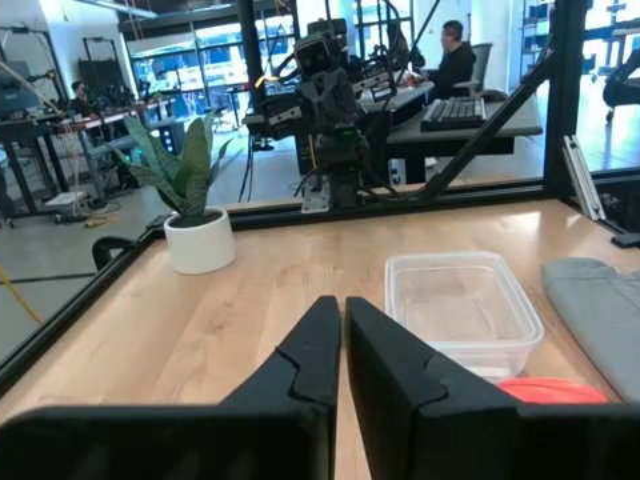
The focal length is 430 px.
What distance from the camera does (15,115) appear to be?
11.667 ft

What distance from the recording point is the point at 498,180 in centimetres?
81.3

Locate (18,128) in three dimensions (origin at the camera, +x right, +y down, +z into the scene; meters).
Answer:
(-2.505, -0.924, 3.468)

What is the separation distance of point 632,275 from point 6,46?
501.8 cm

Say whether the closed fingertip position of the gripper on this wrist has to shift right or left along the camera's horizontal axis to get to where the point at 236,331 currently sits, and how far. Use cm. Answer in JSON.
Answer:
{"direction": "left", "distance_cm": 9.9}

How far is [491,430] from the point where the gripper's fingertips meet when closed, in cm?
7.0

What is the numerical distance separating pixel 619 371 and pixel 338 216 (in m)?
0.489

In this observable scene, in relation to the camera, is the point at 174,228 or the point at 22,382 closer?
the point at 22,382

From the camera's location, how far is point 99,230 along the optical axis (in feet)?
11.323

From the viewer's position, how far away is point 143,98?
426.6 cm

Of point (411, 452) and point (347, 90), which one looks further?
point (347, 90)

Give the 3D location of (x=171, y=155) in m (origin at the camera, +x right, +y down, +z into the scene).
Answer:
(-0.210, -0.120, 0.603)

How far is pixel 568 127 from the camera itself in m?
0.697

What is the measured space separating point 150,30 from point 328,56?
4491mm

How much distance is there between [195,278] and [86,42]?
4585mm

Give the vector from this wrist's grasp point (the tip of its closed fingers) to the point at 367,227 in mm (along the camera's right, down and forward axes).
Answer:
(71, -41, 605)

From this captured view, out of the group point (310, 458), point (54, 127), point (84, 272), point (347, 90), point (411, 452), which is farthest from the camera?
point (54, 127)

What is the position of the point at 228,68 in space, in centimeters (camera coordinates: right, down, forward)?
(-90.3, -169.0, 423.2)

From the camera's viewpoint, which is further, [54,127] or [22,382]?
[54,127]

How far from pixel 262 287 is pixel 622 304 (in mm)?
393

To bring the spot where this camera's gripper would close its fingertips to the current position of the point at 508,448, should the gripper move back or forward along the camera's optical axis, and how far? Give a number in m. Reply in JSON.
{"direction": "back", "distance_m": 0.071}

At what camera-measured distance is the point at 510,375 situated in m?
0.353

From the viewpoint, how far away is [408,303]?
488 mm

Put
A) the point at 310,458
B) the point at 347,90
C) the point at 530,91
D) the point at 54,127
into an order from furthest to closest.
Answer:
the point at 54,127 > the point at 530,91 > the point at 347,90 > the point at 310,458

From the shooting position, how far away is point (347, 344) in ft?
0.323

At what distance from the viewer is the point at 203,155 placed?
0.575 m

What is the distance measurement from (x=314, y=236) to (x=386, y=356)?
632 millimetres
